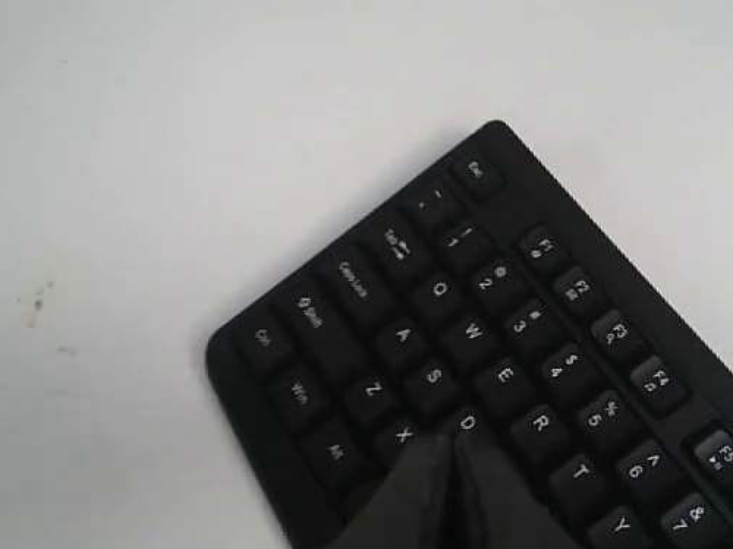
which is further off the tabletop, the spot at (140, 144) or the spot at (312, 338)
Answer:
The spot at (312, 338)
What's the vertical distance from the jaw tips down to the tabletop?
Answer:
5.2 inches
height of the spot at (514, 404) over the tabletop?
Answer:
1.0 inches
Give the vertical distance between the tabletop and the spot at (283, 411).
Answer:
0.7 inches
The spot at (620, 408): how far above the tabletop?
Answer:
1.1 inches
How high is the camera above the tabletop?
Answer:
10.1 inches
